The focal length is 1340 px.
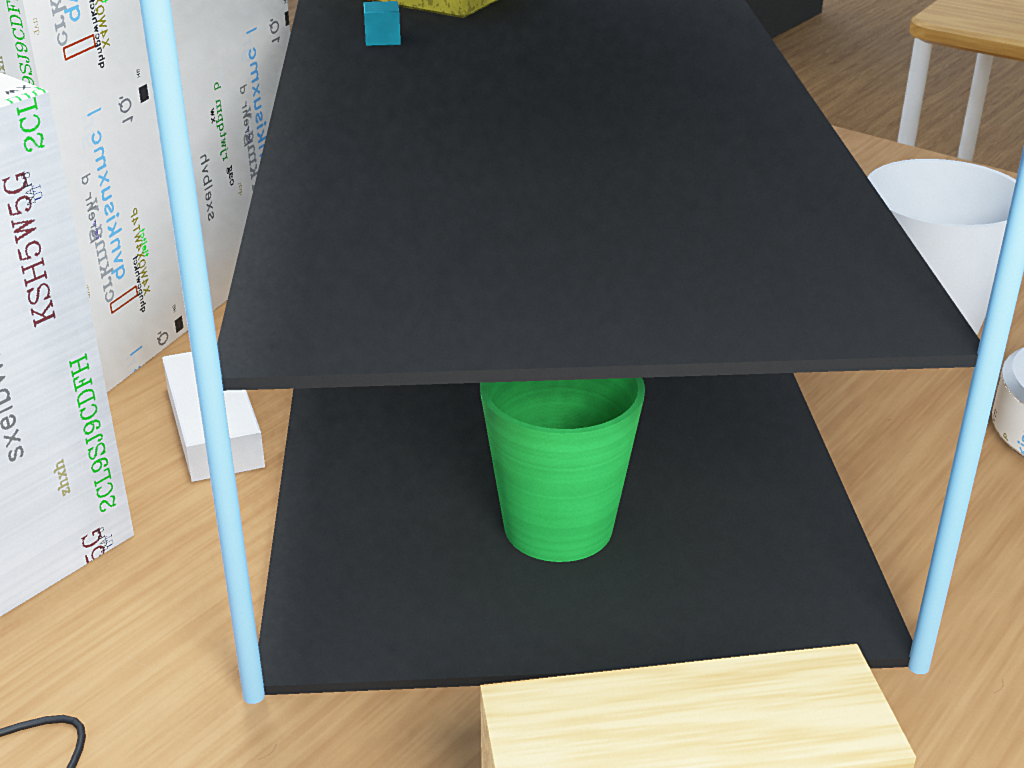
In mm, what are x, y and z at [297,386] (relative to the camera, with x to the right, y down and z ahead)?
(-73, 1, 454)

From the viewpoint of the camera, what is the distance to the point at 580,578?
1.910ft

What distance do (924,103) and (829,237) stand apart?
2.692 m

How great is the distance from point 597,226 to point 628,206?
24 millimetres

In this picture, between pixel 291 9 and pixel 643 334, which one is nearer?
pixel 643 334

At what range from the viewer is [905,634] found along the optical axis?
0.553m

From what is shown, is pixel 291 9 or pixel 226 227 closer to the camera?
pixel 226 227

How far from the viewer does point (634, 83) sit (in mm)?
687

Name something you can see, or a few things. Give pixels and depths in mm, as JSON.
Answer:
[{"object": "cup", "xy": [561, 466], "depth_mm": 553}]

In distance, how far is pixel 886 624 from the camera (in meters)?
0.558

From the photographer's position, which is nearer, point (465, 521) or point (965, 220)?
point (465, 521)

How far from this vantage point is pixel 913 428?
68.8 cm

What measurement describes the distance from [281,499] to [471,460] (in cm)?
9.4

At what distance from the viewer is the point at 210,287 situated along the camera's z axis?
2.556 ft

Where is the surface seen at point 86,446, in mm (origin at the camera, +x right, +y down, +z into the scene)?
(-182, 27, 572)

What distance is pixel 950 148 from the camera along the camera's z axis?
282.3cm

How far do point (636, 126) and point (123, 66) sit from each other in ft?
0.842

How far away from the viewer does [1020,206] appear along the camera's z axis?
0.430m
